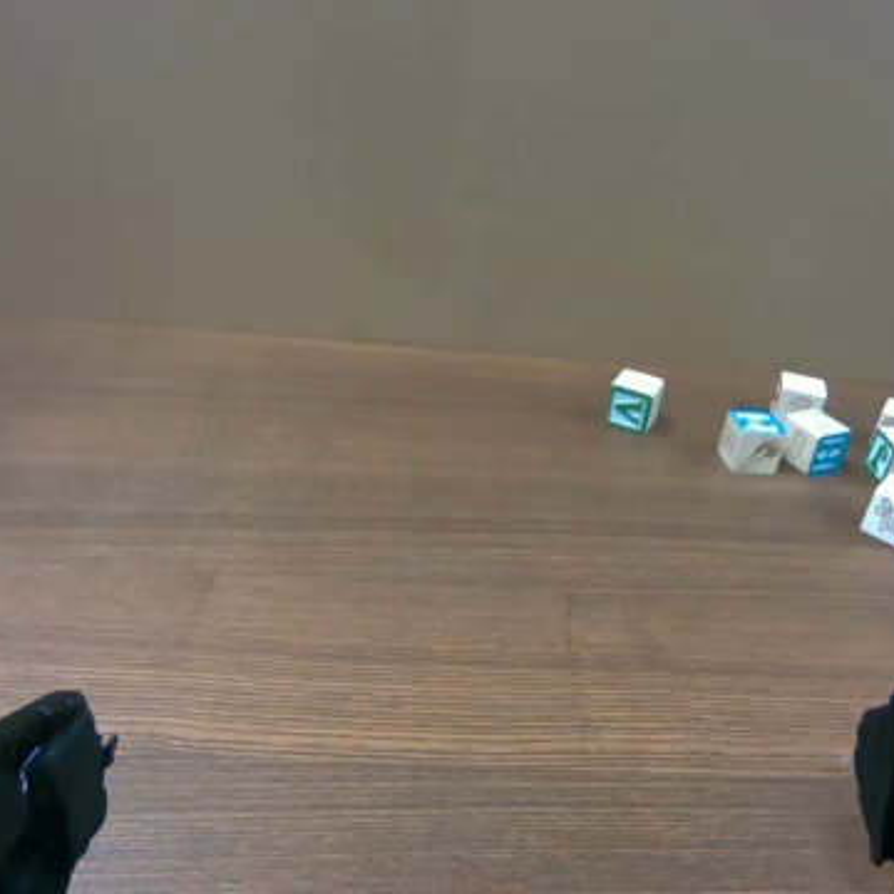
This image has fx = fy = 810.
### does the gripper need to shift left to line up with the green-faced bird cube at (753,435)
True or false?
false

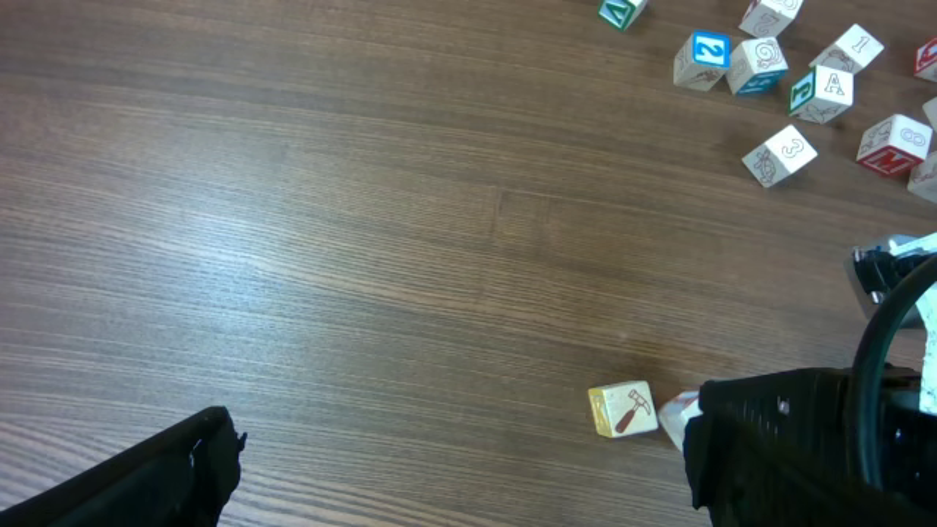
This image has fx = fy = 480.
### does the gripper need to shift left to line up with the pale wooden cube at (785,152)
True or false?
false

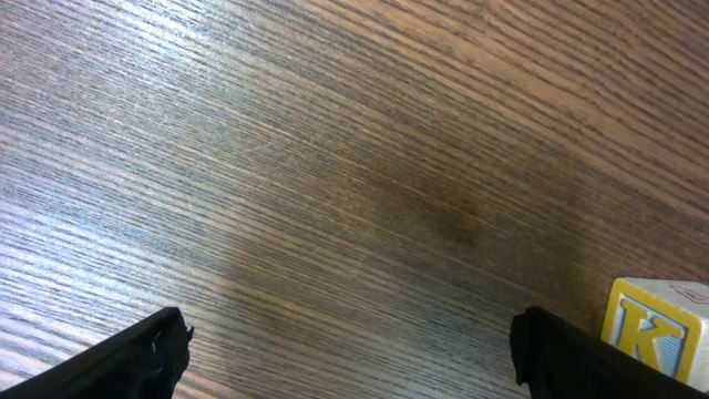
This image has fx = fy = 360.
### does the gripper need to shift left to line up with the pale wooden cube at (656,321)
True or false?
false

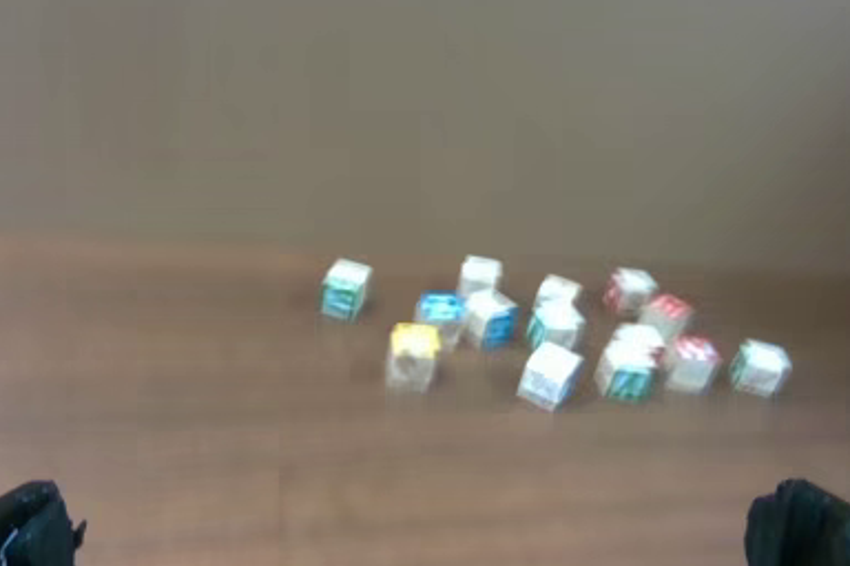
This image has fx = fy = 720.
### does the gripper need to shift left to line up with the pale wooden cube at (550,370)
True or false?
false

